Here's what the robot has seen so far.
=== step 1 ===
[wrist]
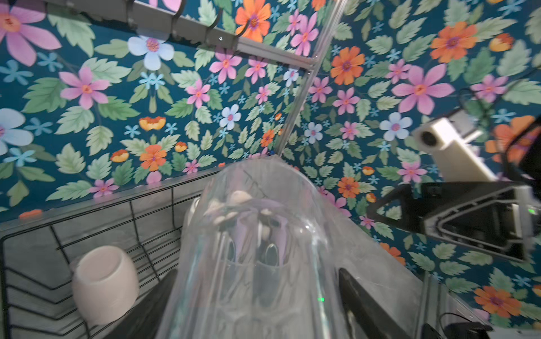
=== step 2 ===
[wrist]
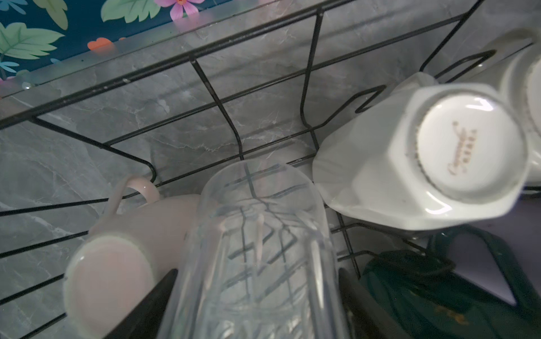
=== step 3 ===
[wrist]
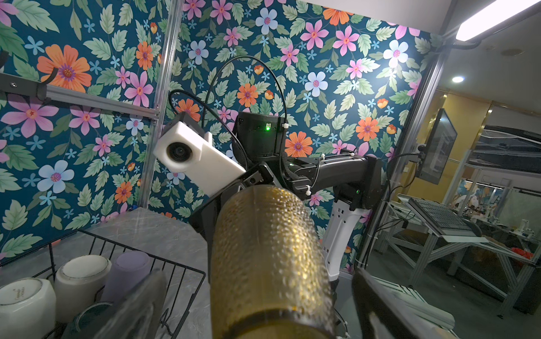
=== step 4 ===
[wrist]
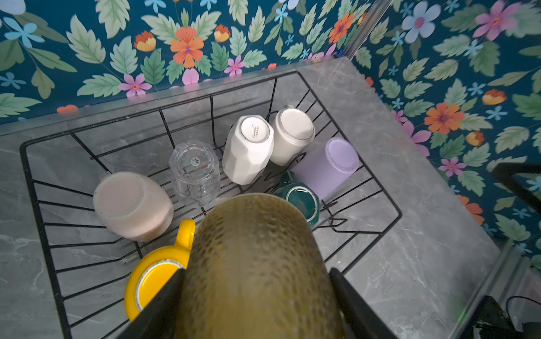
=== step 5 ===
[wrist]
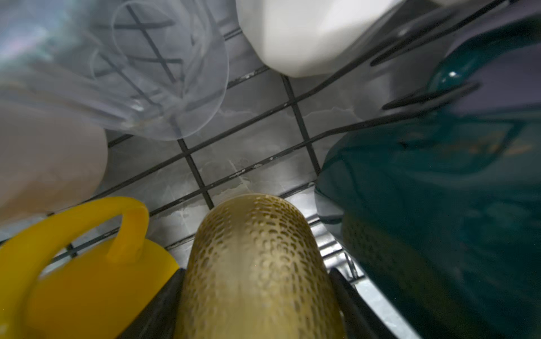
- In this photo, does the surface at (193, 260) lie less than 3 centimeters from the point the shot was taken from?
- no
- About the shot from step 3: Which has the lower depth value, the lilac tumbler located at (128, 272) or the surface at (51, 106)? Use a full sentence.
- Between the surface at (51, 106) and the lilac tumbler located at (128, 272), the nearer to the camera turns out to be the lilac tumbler located at (128, 272).
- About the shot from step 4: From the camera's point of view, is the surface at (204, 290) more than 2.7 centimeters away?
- yes
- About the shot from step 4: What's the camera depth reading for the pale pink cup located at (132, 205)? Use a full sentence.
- The z-distance from the camera to the pale pink cup located at (132, 205) is 21.5 centimeters.
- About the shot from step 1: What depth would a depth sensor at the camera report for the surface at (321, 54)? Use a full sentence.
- The surface at (321, 54) is at a depth of 74.4 centimeters.
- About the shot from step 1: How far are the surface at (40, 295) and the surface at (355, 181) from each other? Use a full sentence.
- The surface at (355, 181) lies at a distance from the surface at (40, 295) of about 86.9 centimeters.
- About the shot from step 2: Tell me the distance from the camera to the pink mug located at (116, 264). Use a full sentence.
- The distance from the camera to the pink mug located at (116, 264) is 9.2 centimeters.
